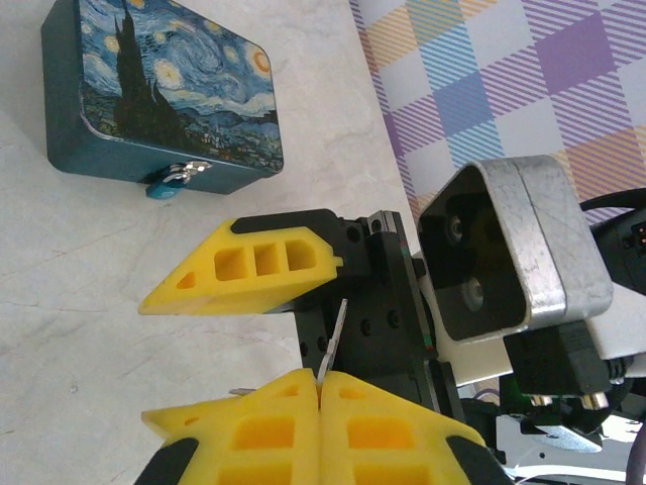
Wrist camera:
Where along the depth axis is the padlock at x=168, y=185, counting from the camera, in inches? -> ~12.8in
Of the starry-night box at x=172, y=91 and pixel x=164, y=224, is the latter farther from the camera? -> yes
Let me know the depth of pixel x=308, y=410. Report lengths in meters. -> ~0.072m
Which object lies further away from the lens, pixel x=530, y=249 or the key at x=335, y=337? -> the key at x=335, y=337
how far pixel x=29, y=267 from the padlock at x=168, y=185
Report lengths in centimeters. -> ~11.3cm
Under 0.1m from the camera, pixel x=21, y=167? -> no
